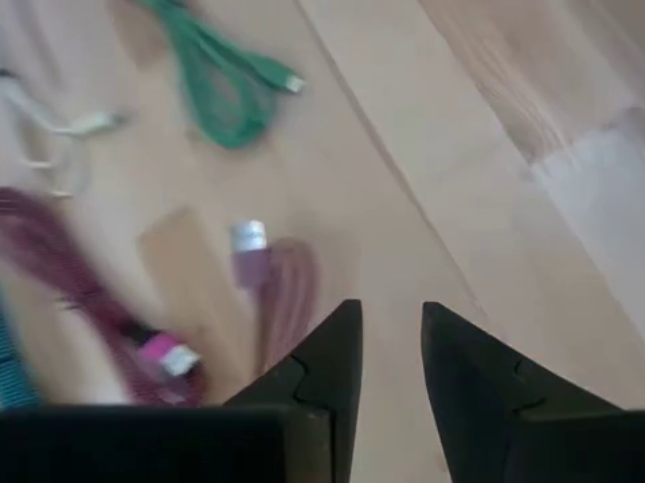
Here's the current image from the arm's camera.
The distance from the camera to the spot at (358, 91) comes out to 18.5cm.
In the real scene, the spot at (2, 118) and the spot at (337, 263) are separated by 22.4cm, point to point.
The straight-line distance between the spot at (70, 289) and the spot at (167, 58) is 12.8cm.
Between the spot at (145, 262) and the spot at (358, 91), the distance is 13.1cm.
The z-distance from the camera to the spot at (167, 58) is 22.4cm.
The spot at (402, 354) has a depth from the camera of 17.1cm.
The range from the camera to the spot at (70, 289) is 23.3cm.
The camera sees the spot at (145, 262) at a depth of 22.1cm.
